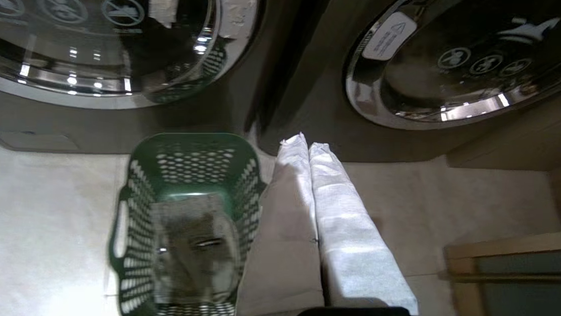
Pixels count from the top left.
Input: How far is the denim at (191, 247) from me, looking through this camera? [centimeters]
Output: 83.4 centimeters
Input: Compared to the point at (364, 130), how much farther from the lens is the point at (427, 315)? [centimeters]
Output: 14.0 centimeters
Input: Work out how far the basket at (189, 155) is from the camera's viewpoint. [centimeters]
Output: 77.3 centimeters
Input: Compute the depth of the point at (25, 155) in camera coordinates. [centimeters]
Output: 86.4 centimeters
Input: Of the point at (468, 4) and the point at (21, 191), which has the smaller depth?
Output: the point at (468, 4)
